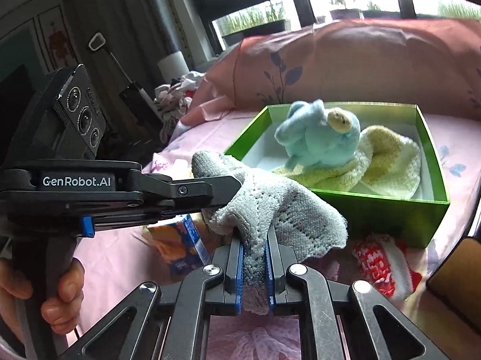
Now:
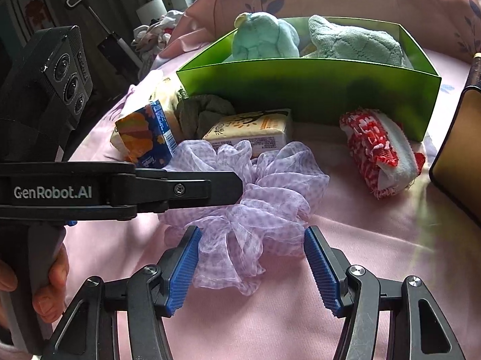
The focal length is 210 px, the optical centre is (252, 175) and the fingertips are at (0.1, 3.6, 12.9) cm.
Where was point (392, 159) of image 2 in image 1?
[390, 289]
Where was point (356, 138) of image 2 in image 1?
[363, 268]
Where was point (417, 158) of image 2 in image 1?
[413, 280]
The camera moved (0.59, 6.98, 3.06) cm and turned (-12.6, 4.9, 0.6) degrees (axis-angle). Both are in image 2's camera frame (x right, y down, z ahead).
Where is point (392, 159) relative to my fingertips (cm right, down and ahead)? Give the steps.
Match in image 1: (390, 289)
Lens distortion: too large to triangulate
Depth by eye ≈ 11.3 cm
Right of the camera ≈ 9.1 cm
Down from the camera ≈ -1.1 cm
Offset = (right, down, depth) − fingertips = (9.1, -1.1, 11.3) − (0.1, 3.6, 12.9) = (9.0, -4.7, -1.6) cm
Would the fingertips close on that exact spot? no
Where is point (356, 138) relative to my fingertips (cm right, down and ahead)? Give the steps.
Match in image 1: (363, 268)
Lens distortion: too large to triangulate
Depth by eye ≈ 13.6 cm
Right of the camera ≈ 7.5 cm
Down from the camera ≈ -2.7 cm
Offset = (right, down, depth) − fingertips = (7.5, -2.7, 13.6) − (0.1, 3.6, 12.9) = (7.4, -6.3, 0.7) cm
Would the fingertips close on that exact spot? no
